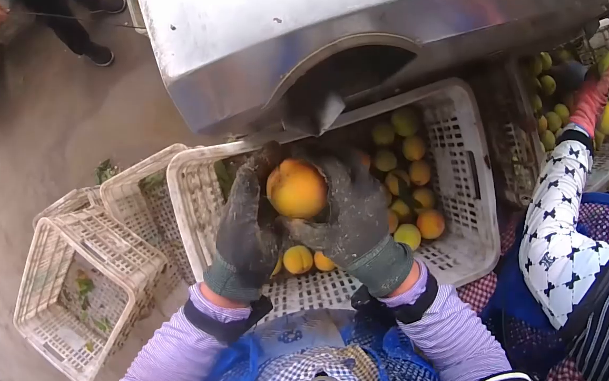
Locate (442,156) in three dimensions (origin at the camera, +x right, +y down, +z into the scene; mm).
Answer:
(302, -67, 655)

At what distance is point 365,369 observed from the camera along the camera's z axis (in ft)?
0.887

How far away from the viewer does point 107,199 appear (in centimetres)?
94.8

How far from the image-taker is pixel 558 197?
352mm

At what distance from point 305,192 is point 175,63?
7.02 inches

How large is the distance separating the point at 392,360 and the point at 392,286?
0.083m

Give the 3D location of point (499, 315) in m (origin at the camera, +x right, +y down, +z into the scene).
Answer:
(0.333, 0.210, 0.441)

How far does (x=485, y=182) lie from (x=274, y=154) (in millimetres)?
397

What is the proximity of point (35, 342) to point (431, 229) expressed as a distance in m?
1.292

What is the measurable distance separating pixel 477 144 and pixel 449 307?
305 millimetres

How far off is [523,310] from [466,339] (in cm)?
16.0

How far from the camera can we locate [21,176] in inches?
56.80

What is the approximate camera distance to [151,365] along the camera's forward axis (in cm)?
30.3

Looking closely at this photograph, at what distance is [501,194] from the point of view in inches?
28.18

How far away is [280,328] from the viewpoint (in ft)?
1.396

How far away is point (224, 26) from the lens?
177 millimetres

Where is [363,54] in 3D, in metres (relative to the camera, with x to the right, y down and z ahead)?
(0.081, -0.172, 0.385)

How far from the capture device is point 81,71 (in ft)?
4.281
